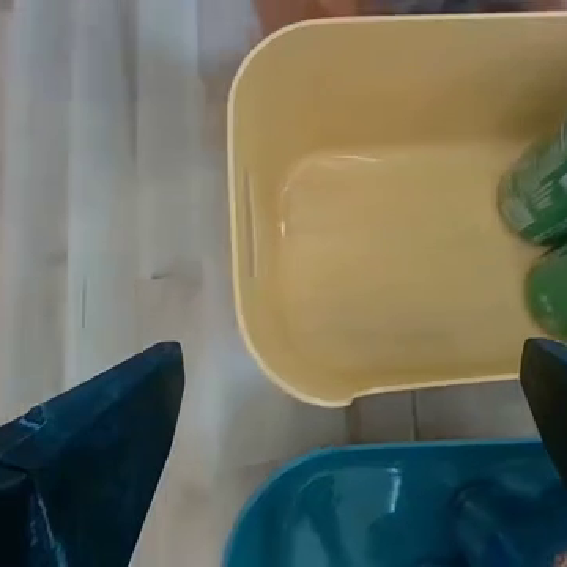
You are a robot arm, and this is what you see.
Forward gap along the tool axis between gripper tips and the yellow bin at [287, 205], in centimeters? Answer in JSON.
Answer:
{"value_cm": 24.7}
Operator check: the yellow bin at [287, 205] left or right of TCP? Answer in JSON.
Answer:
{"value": "left"}
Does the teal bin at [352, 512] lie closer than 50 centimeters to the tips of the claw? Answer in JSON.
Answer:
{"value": true}
